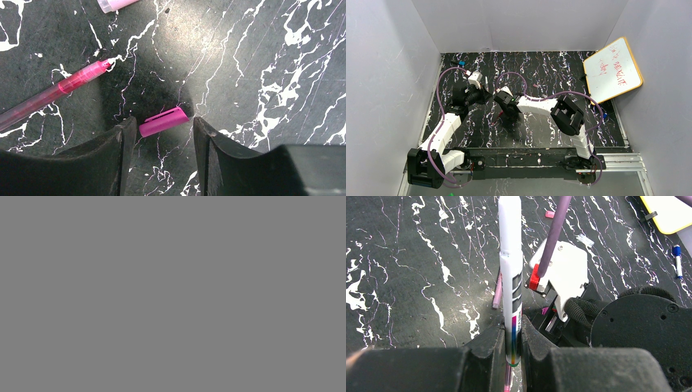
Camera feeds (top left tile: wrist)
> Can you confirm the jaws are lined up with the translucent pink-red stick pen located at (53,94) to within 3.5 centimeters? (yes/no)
no
